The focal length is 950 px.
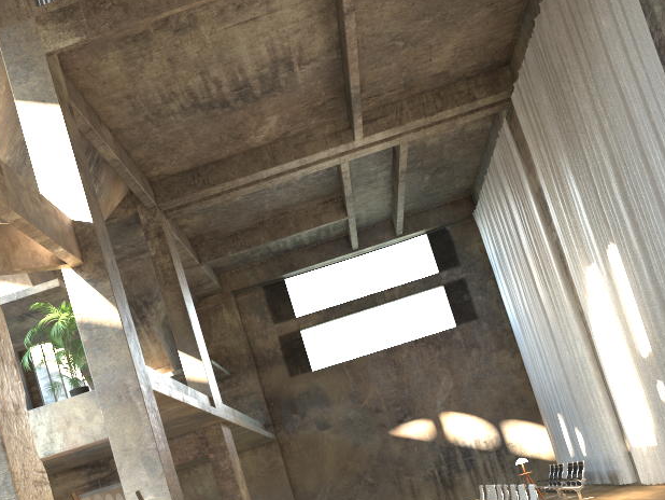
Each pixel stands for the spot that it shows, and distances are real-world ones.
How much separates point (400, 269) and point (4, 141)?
44.5 m

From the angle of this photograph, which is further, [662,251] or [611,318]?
[611,318]

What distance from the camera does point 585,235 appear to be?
18399 mm

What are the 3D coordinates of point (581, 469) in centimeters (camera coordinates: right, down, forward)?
(545, 476, 2038)

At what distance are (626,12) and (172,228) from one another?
1260cm

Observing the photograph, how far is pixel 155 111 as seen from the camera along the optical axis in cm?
1805

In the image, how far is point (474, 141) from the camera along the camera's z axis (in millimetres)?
25423

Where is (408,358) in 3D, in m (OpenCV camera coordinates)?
(2.36, 3.35, 29.36)

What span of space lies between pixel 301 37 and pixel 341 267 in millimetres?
42605

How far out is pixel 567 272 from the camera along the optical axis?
2113 cm

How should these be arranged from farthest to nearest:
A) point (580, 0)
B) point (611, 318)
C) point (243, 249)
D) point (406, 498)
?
point (406, 498), point (243, 249), point (611, 318), point (580, 0)

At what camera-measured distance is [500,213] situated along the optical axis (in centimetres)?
2568

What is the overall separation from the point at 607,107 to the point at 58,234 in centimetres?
857

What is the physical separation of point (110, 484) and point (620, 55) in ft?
42.1

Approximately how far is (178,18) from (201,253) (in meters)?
11.6

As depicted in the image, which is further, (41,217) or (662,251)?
(662,251)

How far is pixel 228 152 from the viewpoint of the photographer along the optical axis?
20951mm

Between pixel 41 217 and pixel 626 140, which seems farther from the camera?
pixel 626 140

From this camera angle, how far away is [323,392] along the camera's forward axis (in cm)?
2924

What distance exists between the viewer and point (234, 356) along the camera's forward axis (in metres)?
29.4

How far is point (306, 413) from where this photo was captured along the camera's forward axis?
29116 mm

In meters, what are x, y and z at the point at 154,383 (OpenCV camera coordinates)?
(-2.62, 1.94, 13.74)

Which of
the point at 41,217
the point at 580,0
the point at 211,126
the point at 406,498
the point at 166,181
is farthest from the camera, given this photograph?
the point at 406,498
